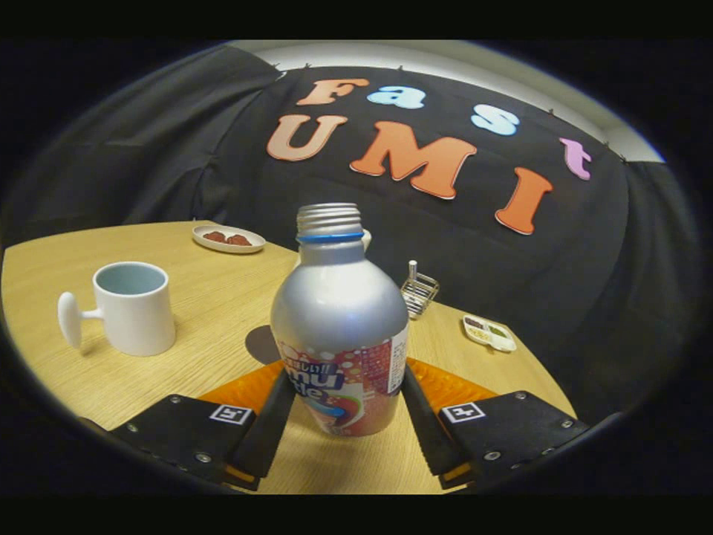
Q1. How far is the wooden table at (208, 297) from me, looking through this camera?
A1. Roughly 32.4 cm.

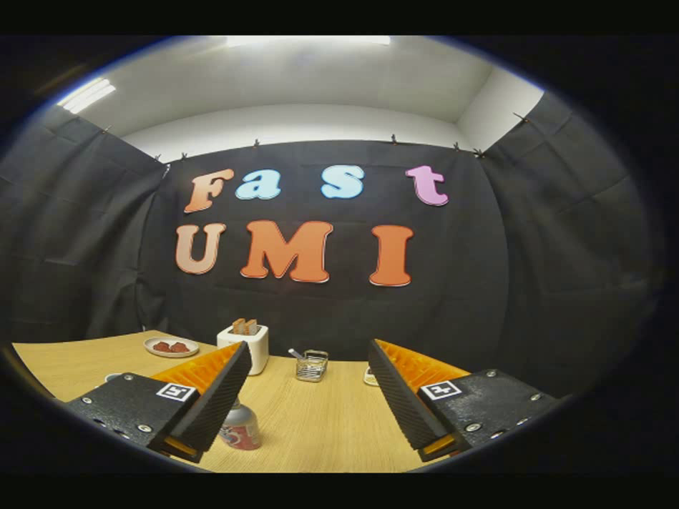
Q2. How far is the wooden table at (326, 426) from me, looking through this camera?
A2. Roughly 35.9 cm.

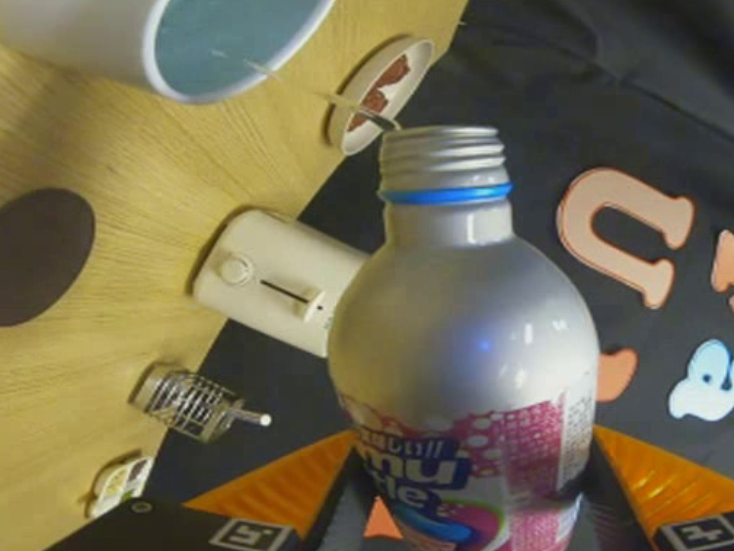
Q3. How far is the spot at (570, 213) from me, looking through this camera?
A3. Roughly 80.9 cm.

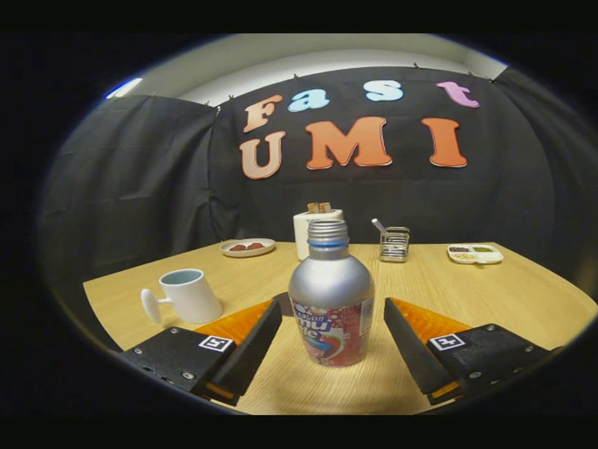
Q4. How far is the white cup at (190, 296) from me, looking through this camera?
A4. Roughly 26.2 cm.

